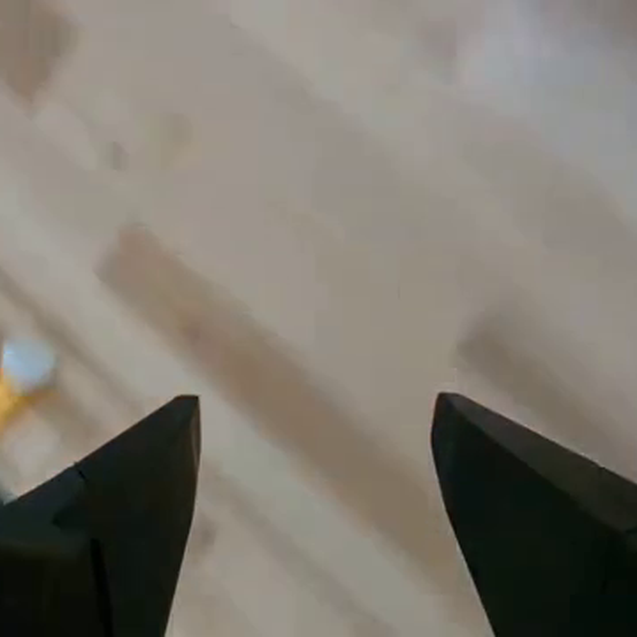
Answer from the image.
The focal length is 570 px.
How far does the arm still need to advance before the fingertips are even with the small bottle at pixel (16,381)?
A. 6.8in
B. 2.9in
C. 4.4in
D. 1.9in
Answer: A
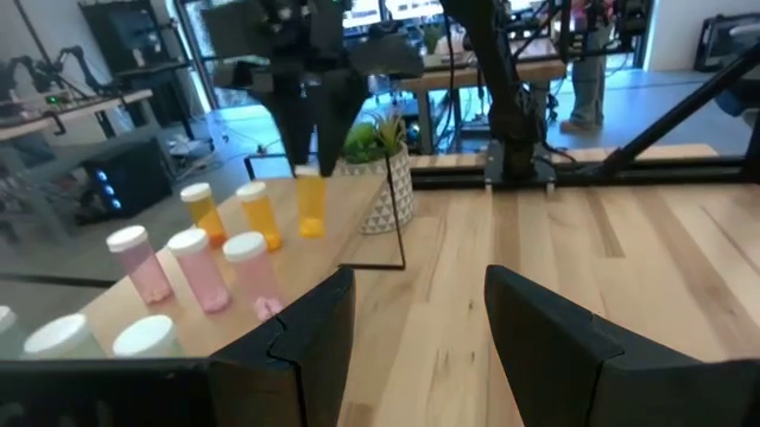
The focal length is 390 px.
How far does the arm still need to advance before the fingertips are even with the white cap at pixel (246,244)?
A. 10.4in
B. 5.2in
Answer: B
